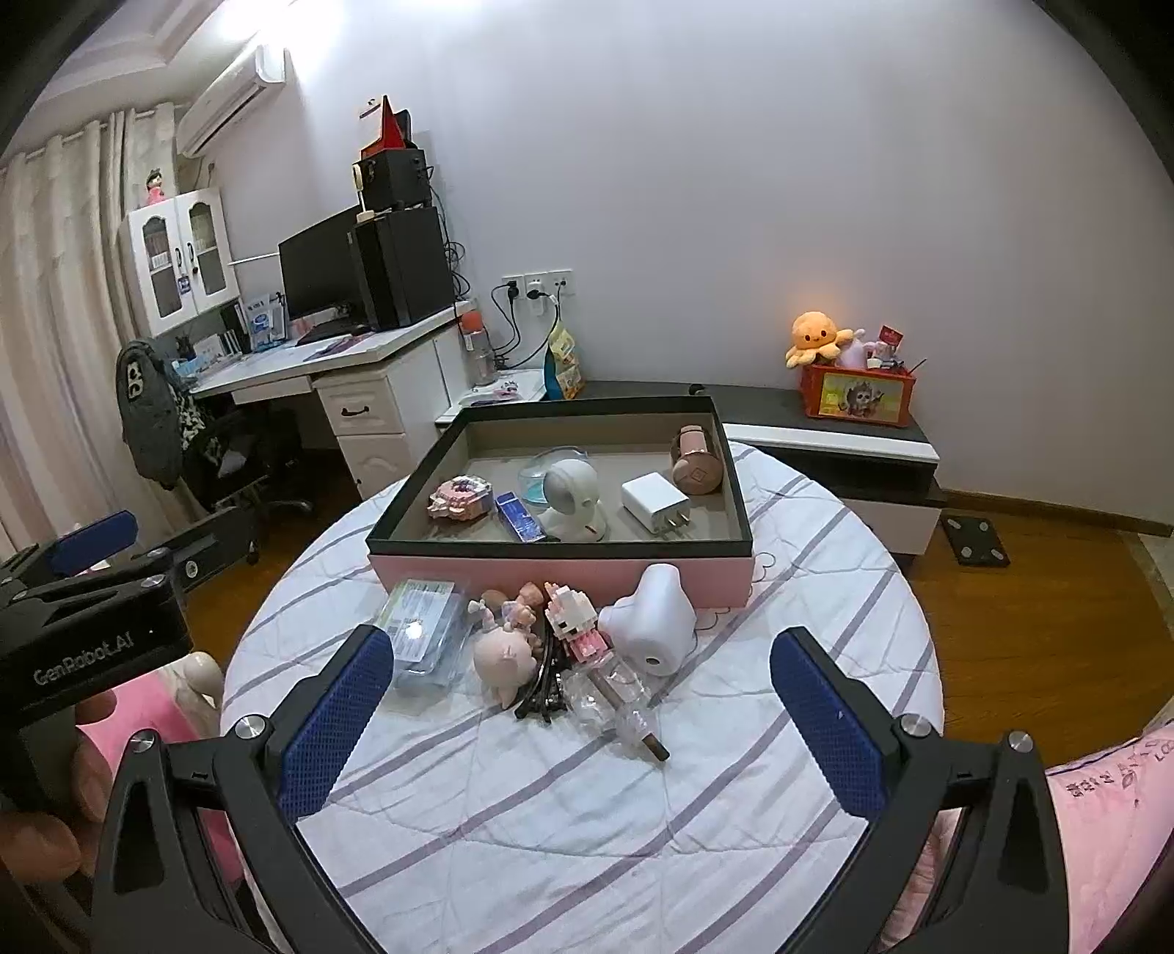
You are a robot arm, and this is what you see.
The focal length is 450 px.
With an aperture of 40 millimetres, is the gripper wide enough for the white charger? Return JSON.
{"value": false}
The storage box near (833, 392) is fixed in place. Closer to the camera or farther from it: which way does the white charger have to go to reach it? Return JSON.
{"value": "farther"}
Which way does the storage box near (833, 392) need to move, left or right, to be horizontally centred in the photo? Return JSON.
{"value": "left"}
